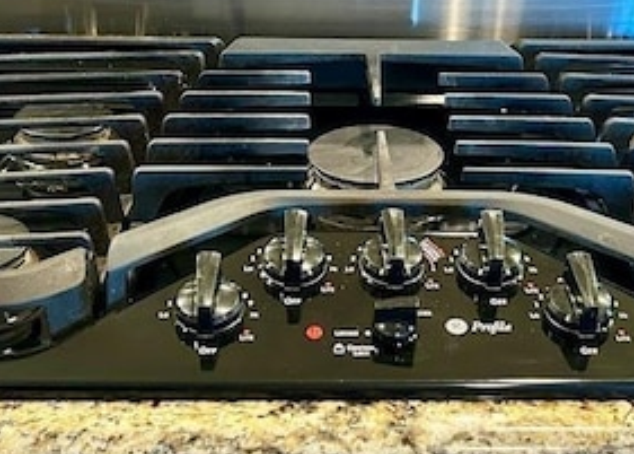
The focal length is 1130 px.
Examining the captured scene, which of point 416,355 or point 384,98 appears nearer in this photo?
point 416,355

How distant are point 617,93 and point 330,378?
0.38m

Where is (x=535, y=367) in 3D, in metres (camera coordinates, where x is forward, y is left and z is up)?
(0.60, -0.12, -0.07)

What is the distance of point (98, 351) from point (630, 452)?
11.0 inches

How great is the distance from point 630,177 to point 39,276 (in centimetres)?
36

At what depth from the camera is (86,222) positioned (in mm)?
672

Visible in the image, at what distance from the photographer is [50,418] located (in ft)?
1.92

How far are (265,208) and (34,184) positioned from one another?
151mm

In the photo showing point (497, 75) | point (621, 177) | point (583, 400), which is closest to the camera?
point (583, 400)

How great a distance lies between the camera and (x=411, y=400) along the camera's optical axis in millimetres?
591

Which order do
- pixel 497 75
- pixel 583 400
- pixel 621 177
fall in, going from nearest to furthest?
pixel 583 400, pixel 621 177, pixel 497 75

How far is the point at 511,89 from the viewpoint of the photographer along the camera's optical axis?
85 centimetres

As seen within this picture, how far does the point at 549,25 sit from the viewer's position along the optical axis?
0.98m

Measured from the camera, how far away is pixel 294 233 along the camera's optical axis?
2.12ft

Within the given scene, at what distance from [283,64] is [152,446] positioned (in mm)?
409

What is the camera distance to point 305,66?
91 cm

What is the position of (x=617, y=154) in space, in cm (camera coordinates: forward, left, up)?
(75, -20, 5)

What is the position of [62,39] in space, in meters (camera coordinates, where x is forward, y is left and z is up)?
(0.93, 0.21, 0.15)

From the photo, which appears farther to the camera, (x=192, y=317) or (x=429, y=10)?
(x=429, y=10)

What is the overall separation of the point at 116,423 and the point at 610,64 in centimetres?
51

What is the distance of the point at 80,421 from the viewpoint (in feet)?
1.91

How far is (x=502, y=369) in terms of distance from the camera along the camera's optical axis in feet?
1.95
